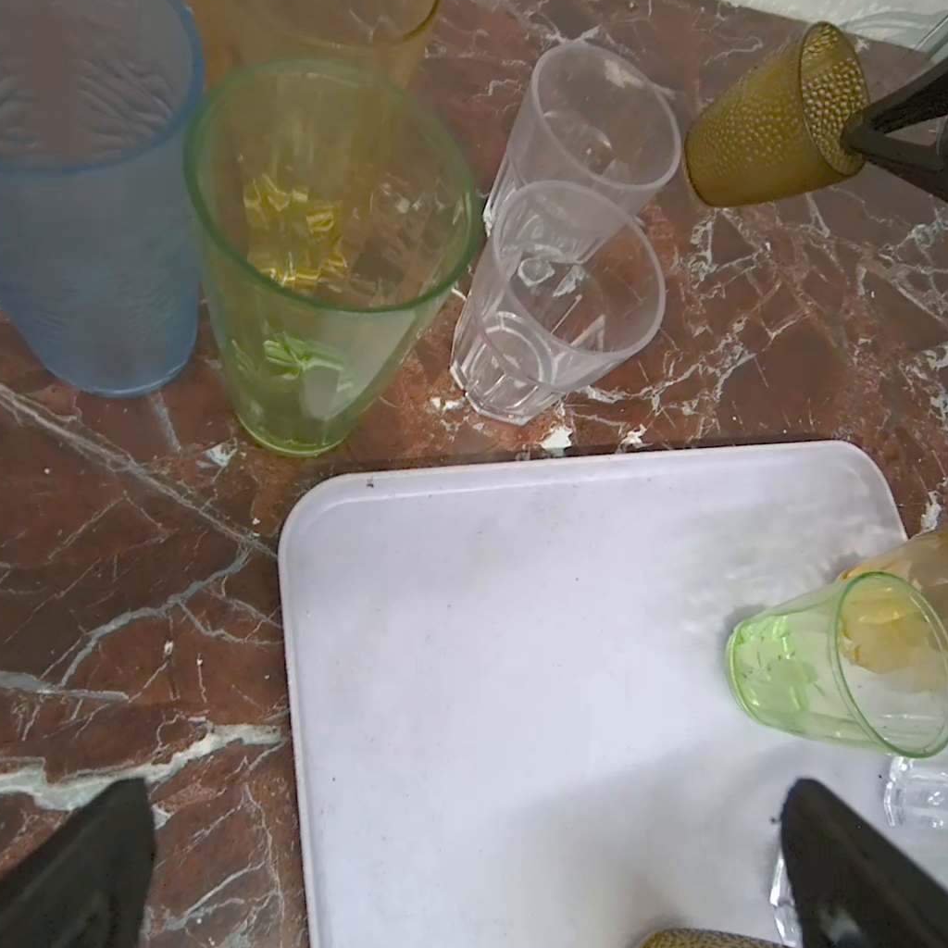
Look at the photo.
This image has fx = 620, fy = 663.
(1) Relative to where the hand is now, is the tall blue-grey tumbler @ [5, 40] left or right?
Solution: left
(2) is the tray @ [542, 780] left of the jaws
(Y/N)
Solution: N
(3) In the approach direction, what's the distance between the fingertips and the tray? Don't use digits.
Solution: thirteen centimetres
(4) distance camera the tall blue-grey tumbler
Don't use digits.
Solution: nineteen centimetres
